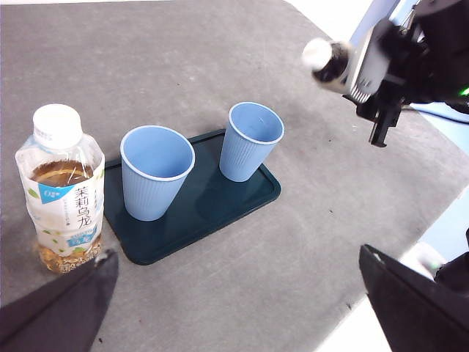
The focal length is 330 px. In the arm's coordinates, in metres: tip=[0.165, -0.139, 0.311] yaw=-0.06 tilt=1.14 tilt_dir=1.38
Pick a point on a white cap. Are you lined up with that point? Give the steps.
White cap: pixel (57, 124)
Spot straight below the gripper: below the picture
Error right in the picture ≈ -0.117 m
Error up in the picture ≈ 0.131 m
Picture right, in the arm's axes = (cos(yaw), sin(yaw)) = (cos(-0.06), sin(-0.06)) = (0.998, -0.060)
Picture up, in the arm's axes = (-sin(yaw), cos(yaw)) = (0.060, 0.998)
Move = error right × picture right + error up × picture up = -0.117 × (0.998, -0.060) + 0.131 × (0.060, 0.998) = (-0.109, 0.138) m
Goal = tip + move = (0.165, -0.139) + (-0.109, 0.138) = (0.056, -0.001) m
Length of the move = √((-0.109)² + 0.138²) = 0.176 m
Lined up (within 0.02 m)? 0.176 ≥ 0.02, so no
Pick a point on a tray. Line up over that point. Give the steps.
Tray: pixel (209, 202)
Spot straight below the gripper: below the picture
Error right in the picture ≈ 0.032 m
Error up in the picture ≈ 0.261 m
Picture right, in the arm's axes = (cos(yaw), sin(yaw)) = (cos(-0.06), sin(-0.06)) = (0.998, -0.060)
Picture up, in the arm's axes = (-sin(yaw), cos(yaw)) = (0.060, 0.998)
Move = error right × picture right + error up × picture up = 0.032 × (0.998, -0.060) + 0.261 × (0.060, 0.998) = (0.048, 0.259) m
Goal = tip + move = (0.165, -0.139) + (0.048, 0.259) = (0.213, 0.120) m
Length of the move = √(0.048² + 0.259²) = 0.263 m
Lined up before moving (within 0.02 m)? 0.263 ≥ 0.02, so no
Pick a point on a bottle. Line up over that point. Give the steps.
Bottle: pixel (61, 159)
Spot straight below the gripper: below the picture
Error right in the picture ≈ -0.116 m
Error up in the picture ≈ 0.127 m
Picture right, in the arm's axes = (cos(yaw), sin(yaw)) = (cos(-0.06), sin(-0.06)) = (0.998, -0.060)
Picture up, in the arm's axes = (-sin(yaw), cos(yaw)) = (0.060, 0.998)
Move = error right × picture right + error up × picture up = -0.116 × (0.998, -0.060) + 0.127 × (0.060, 0.998) = (-0.108, 0.134) m
Goal = tip + move = (0.165, -0.139) + (-0.108, 0.134) = (0.057, -0.005) m
Length of the move = √((-0.108)² + 0.134²) = 0.172 m
Lined up before moving (within 0.02 m)? 0.172 ≥ 0.02, so no
